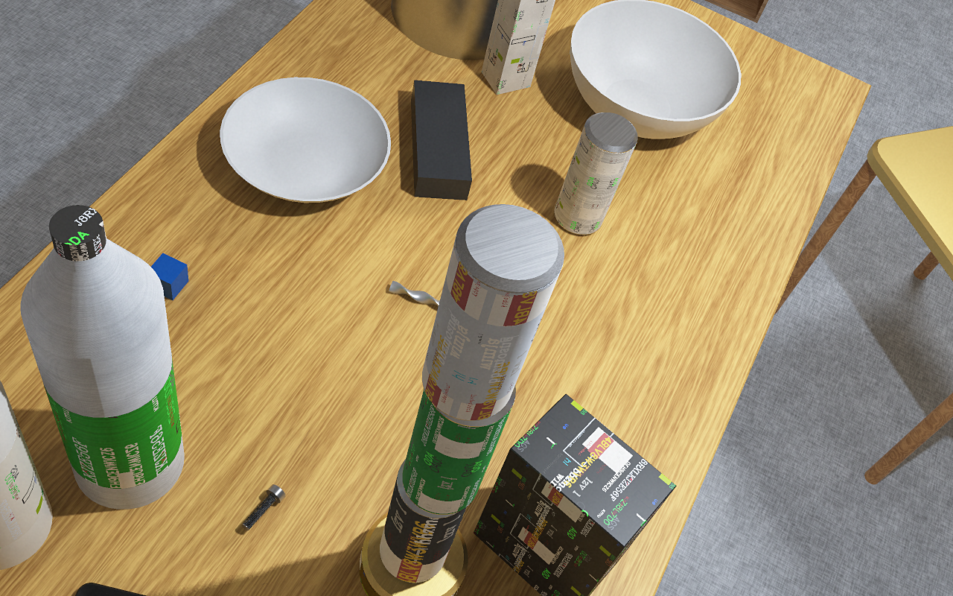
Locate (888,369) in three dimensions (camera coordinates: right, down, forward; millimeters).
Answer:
(807, 139, 2009)

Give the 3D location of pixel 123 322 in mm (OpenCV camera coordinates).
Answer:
(-221, 16, 642)

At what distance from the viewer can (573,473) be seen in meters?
0.737

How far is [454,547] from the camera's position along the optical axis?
82.0 cm

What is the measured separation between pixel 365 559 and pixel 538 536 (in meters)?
0.137

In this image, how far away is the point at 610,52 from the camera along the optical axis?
1225 mm

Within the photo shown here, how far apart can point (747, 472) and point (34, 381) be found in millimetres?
1295

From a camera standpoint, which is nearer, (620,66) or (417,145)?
(417,145)

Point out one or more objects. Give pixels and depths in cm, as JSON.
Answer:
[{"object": "bottle", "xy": [106, 362], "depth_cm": 65.0}, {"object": "can", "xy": [595, 172], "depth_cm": 99.8}]

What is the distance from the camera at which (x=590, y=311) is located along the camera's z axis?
1.024 metres

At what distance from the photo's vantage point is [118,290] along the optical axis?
2.077 feet

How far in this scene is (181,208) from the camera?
3.315ft

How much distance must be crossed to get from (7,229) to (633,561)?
1.418 m

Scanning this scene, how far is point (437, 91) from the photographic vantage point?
1122 mm

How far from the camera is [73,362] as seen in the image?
645 millimetres

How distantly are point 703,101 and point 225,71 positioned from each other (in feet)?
4.183

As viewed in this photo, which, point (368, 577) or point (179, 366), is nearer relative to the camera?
point (368, 577)

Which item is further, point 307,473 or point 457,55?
point 457,55
